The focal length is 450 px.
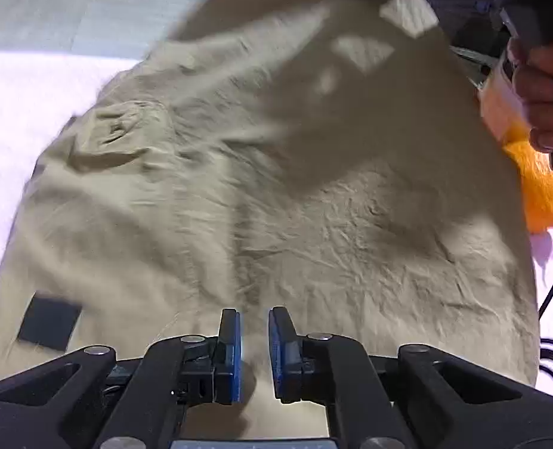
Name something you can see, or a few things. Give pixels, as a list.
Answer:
- tan garment [254, 180]

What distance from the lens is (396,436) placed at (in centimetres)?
6.2

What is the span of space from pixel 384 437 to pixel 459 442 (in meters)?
0.012

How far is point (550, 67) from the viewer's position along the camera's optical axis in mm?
170

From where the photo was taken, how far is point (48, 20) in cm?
118.2

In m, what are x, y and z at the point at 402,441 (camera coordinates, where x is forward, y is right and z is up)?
(0.061, 0.020, -0.033)

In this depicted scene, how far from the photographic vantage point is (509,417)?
0.062 metres

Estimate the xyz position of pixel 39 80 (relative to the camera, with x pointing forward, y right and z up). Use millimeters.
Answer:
(353, -219, 133)

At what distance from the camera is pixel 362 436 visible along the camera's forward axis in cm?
6.2

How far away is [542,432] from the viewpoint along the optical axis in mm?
57

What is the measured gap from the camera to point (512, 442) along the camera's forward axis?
2.22 inches

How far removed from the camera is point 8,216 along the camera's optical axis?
252mm
